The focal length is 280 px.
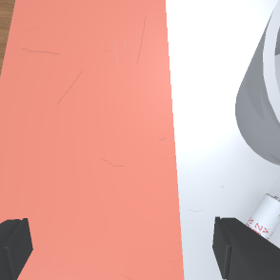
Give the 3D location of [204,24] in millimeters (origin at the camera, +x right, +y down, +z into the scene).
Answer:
(41, -73, 179)

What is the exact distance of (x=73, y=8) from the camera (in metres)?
0.203

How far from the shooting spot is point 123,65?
0.631ft

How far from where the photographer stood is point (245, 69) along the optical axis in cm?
17.2

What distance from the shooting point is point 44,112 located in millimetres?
206

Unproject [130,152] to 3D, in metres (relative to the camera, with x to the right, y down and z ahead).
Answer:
(-0.006, 0.009, 0.189)

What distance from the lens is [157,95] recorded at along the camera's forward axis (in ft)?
0.609

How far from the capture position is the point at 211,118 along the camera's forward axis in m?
0.176

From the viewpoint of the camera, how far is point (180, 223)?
180 mm

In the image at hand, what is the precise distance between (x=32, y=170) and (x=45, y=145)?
0.81 inches

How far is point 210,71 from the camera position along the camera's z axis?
0.582 feet

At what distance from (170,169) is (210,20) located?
0.097 metres

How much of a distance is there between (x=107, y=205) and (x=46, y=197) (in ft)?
0.152

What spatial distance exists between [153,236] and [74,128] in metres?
0.091

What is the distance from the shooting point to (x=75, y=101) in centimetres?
20.0

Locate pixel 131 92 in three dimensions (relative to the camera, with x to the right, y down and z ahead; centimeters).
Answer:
(-0.5, -3.1, 19.0)
